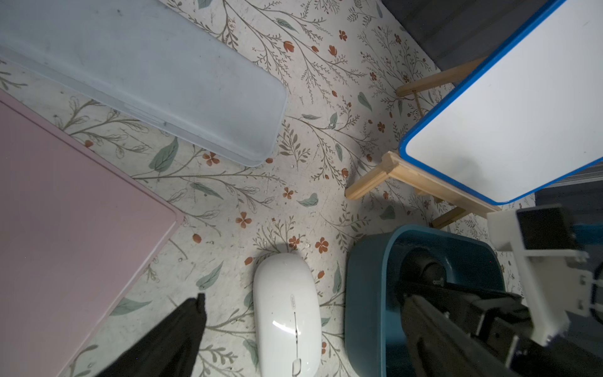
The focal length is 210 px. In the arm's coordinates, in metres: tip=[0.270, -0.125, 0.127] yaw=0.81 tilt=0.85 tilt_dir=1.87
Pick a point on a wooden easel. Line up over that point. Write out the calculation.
Wooden easel: at (375, 179)
Spot straight below the gripper: (239, 276)
Error right in the picture ≈ 0.133 m
Error up in the picture ≈ 0.092 m
Picture right, in the arm's axes = (cos(yaw), sin(yaw)) = (cos(0.81), sin(0.81)) = (0.689, 0.724)
Picture up, in the arm's axes = (-sin(yaw), cos(yaw)) = (-0.724, 0.689)
Move = error right × picture right + error up × picture up = 0.133 × (0.689, 0.724) + 0.092 × (-0.724, 0.689) = (0.025, 0.160) m
Goal = tip + move = (0.270, -0.125) + (0.025, 0.160) = (0.295, 0.035) m
Length of the move = √(0.025² + 0.160²) = 0.162 m
Lined up before the move (within 0.02 m)? 0.162 ≥ 0.02, so no
